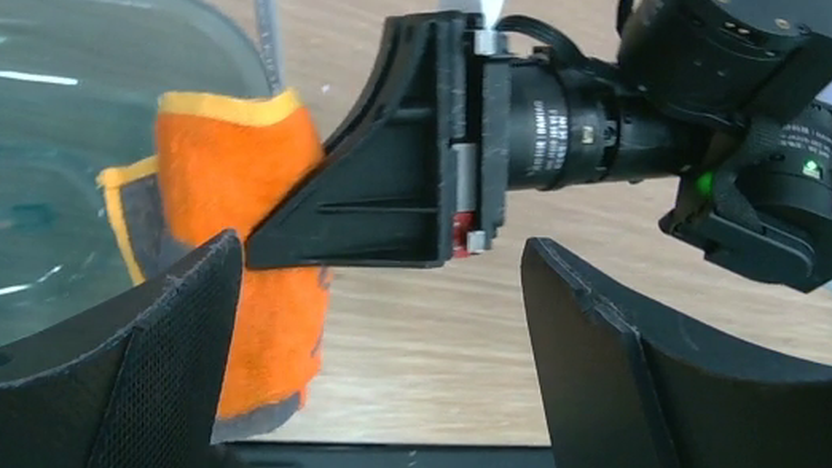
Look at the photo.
Tell me the sideways distance I'd have to cover to line up with the orange towel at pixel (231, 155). 6.0 cm to the left
How much more must the gripper move forward for its fingers to be level with the orange towel? 7.5 cm
